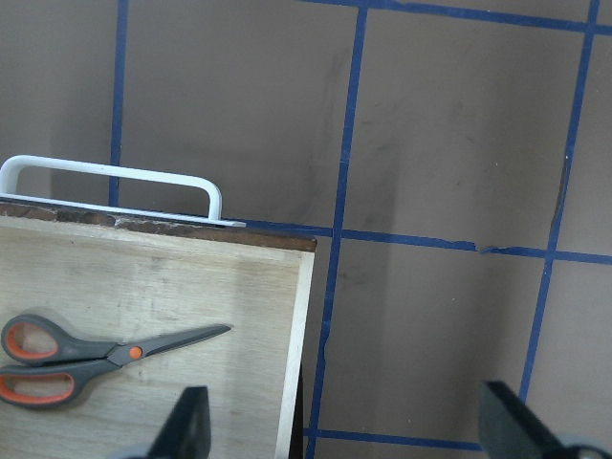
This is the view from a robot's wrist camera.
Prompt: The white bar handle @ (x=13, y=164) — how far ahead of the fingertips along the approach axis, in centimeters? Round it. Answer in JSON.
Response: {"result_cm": 18}

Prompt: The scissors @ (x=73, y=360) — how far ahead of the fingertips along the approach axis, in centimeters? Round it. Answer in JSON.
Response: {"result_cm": 21}

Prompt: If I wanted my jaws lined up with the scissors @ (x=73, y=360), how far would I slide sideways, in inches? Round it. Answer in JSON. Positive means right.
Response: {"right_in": -8}

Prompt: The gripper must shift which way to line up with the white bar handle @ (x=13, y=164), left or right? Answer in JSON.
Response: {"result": "left"}

